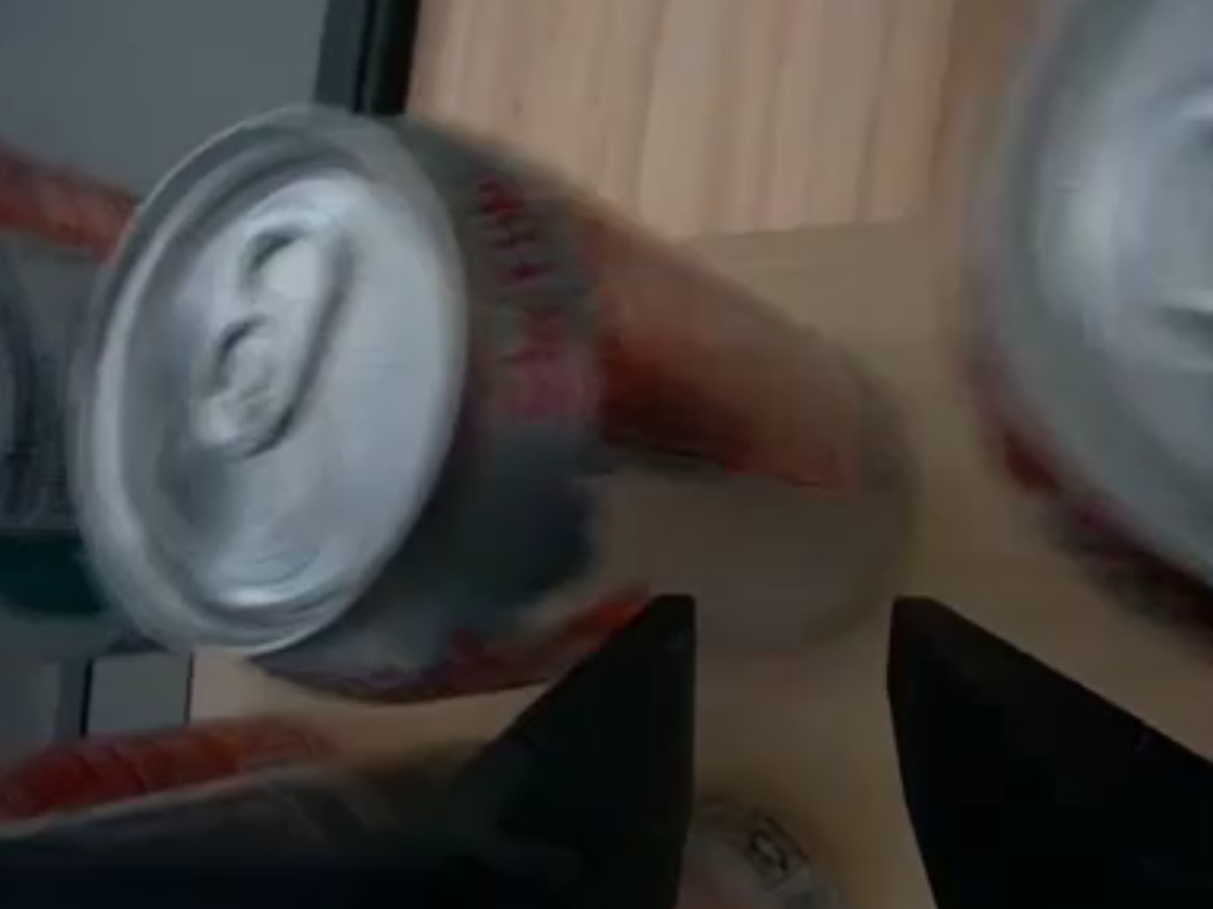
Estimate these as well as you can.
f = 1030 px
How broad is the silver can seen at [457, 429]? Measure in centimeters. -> around 5.4 centimeters
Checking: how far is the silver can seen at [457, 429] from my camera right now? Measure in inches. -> around 3.6 inches
